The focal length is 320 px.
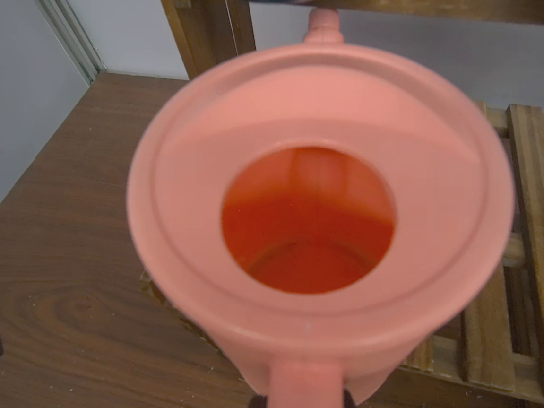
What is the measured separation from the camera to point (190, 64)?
0.228 meters

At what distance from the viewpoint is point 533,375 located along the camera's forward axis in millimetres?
145

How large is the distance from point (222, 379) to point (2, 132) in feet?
1.544

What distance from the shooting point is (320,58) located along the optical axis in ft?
0.323

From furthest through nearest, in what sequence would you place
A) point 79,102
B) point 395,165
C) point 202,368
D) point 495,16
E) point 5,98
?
point 79,102 → point 5,98 → point 202,368 → point 495,16 → point 395,165

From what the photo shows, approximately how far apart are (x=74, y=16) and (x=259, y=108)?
615 mm

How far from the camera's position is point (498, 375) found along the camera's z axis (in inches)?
5.57

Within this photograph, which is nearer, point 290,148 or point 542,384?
point 290,148

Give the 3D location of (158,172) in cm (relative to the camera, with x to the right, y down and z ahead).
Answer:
(-2.7, -0.7, 7.9)

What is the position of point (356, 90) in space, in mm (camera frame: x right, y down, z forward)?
(25, -30, 94)

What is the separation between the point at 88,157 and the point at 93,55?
21.3 centimetres

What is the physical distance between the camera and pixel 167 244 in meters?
0.066

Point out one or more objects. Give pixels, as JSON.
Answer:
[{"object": "small pink can", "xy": [312, 220]}]

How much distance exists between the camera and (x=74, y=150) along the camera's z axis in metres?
0.513

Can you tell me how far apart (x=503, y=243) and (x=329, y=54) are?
2.64 inches

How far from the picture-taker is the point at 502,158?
0.247 feet

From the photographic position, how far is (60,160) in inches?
19.84

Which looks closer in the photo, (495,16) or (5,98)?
(495,16)
